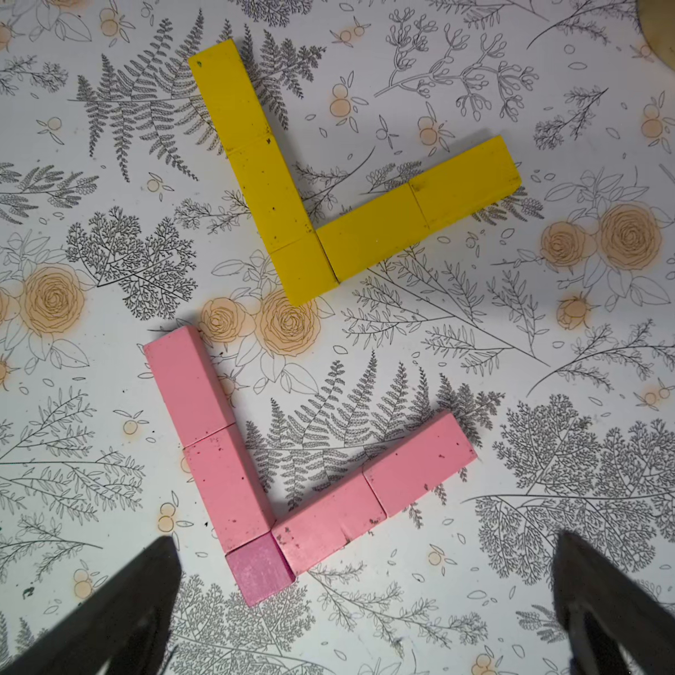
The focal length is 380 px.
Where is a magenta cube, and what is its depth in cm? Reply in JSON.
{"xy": [260, 570], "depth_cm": 21.6}
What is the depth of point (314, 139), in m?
0.241
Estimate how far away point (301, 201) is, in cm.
23.9
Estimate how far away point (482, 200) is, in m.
0.225
